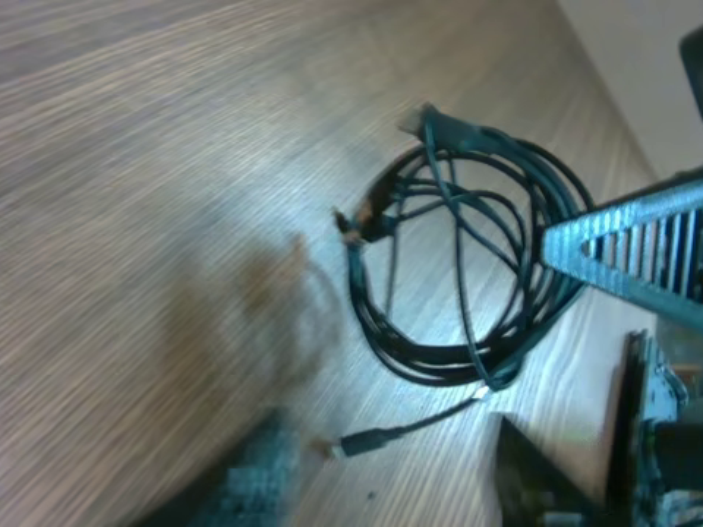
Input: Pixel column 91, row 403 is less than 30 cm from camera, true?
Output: yes
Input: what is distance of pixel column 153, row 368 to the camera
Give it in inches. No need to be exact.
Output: 9 in
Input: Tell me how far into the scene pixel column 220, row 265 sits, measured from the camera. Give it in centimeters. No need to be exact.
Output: 25 cm
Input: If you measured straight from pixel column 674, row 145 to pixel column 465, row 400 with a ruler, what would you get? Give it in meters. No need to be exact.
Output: 0.67 m
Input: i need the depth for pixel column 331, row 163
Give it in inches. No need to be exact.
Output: 13 in
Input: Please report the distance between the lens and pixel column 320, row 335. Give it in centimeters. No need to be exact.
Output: 28 cm
